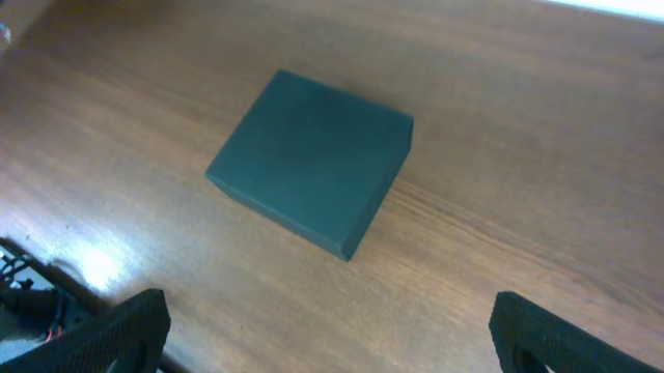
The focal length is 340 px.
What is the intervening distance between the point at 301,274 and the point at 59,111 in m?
0.582

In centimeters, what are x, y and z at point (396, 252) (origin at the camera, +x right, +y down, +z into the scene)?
(8.7, 8.6, 43.2)

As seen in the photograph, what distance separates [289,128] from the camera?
43.0 centimetres

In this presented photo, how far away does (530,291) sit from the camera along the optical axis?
38.8 centimetres

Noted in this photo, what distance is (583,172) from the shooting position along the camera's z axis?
429mm

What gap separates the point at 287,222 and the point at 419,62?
1.114 feet

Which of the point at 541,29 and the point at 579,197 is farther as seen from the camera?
the point at 541,29

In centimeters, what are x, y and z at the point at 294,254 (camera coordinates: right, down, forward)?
(-4.7, 9.3, 45.4)

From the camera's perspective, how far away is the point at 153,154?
561 millimetres

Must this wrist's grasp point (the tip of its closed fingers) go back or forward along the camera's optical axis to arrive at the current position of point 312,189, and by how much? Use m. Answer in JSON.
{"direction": "forward", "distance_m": 0.298}

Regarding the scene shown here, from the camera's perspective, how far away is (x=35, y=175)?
589 mm

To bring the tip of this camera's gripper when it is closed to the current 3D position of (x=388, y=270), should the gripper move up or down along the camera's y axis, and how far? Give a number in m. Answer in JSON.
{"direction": "down", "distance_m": 0.073}

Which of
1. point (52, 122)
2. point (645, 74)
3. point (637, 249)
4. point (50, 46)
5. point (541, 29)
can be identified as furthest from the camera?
point (50, 46)

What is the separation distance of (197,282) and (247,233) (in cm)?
9.4

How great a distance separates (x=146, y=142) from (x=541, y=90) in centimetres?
62.8

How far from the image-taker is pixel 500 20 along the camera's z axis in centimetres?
54.2

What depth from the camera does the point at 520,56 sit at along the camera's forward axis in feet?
1.675

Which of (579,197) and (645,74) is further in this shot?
(645,74)

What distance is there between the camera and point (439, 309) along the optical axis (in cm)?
39.8

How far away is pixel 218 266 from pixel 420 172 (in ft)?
1.017

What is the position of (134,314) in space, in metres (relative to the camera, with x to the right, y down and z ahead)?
(-0.046, 0.031, 0.079)

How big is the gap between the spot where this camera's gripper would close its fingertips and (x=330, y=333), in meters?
0.346

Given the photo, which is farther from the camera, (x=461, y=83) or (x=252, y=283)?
(x=461, y=83)

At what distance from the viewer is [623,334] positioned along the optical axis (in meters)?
0.358

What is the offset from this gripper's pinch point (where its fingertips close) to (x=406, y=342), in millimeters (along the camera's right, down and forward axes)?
(90, 149, 296)

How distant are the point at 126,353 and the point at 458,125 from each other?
485mm

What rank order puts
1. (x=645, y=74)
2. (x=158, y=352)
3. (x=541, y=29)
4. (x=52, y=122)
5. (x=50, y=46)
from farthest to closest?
(x=50, y=46) > (x=52, y=122) > (x=541, y=29) > (x=645, y=74) > (x=158, y=352)
